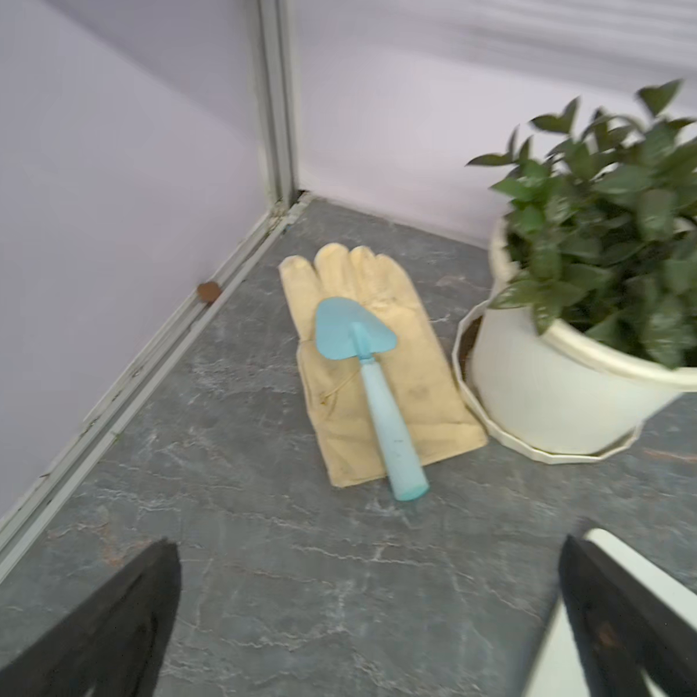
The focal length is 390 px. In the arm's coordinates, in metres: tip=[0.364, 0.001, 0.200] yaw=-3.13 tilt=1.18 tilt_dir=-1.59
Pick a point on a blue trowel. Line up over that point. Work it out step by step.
Blue trowel: pixel (379, 398)
Going straight down, the gripper lands at: (338, 646)
Gap right in the image ≈ 0.026 m
Gap up in the image ≈ 0.148 m
Image right, in the arm's axes = (cos(yaw), sin(yaw)) = (cos(-3.13), sin(-3.13)) = (-1.000, -0.012)
Image up, in the arm's axes = (-sin(yaw), cos(yaw)) = (0.012, -1.000)
Move = gap right * image right + gap up * image up = 0.026 * (-1.000, -0.012) + 0.148 * (0.012, -1.000) = (-0.024, -0.148) m
Goal = tip + move = (0.364, 0.001) + (-0.024, -0.148) = (0.340, -0.147) m
Distance to move = sqrt((-0.024)^2 + (-0.148)^2) = 0.150 m
Lined up to begin with (within 0.02 m)? 0.150 >= 0.02, so no
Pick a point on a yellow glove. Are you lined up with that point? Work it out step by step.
Yellow glove: pixel (427, 373)
Going straight down, the gripper lands at: (338, 646)
Gap right in the image ≈ 0.073 m
Gap up in the image ≈ 0.186 m
Image right, in the arm's axes = (cos(yaw), sin(yaw)) = (cos(-3.13), sin(-3.13)) = (-1.000, -0.012)
Image up, in the arm's axes = (-sin(yaw), cos(yaw)) = (0.012, -1.000)
Move = gap right * image right + gap up * image up = 0.073 * (-1.000, -0.012) + 0.186 * (0.012, -1.000) = (-0.071, -0.187) m
Goal = tip + move = (0.364, 0.001) + (-0.071, -0.187) = (0.293, -0.186) m
Distance to move = sqrt((-0.071)^2 + (-0.187)^2) = 0.200 m
Lined up (within 0.02 m)? 0.200 >= 0.02, so no
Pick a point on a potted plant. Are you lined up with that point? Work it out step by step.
Potted plant: pixel (553, 392)
Going straight down, the gripper lands at: (338, 646)
Gap right in the image ≈ 0.130 m
Gap up in the image ≈ 0.117 m
Image right, in the arm's axes = (cos(yaw), sin(yaw)) = (cos(-3.13), sin(-3.13)) = (-1.000, -0.012)
Image up, in the arm's axes = (-sin(yaw), cos(yaw)) = (0.012, -1.000)
Move = gap right * image right + gap up * image up = 0.130 * (-1.000, -0.012) + 0.117 * (0.012, -1.000) = (-0.129, -0.119) m
Goal = tip + move = (0.364, 0.001) + (-0.129, -0.119) = (0.235, -0.118) m
Distance to move = sqrt((-0.129)^2 + (-0.119)^2) = 0.176 m
Lined up (within 0.02 m)? 0.176 >= 0.02, so no
